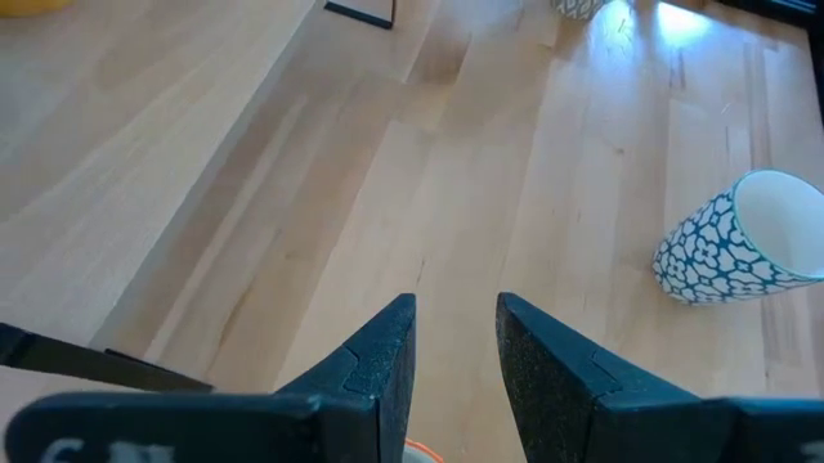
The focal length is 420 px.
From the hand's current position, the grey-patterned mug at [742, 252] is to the right.
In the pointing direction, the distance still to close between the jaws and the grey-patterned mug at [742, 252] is 165 mm.
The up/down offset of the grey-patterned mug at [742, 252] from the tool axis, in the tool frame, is 51 mm down.
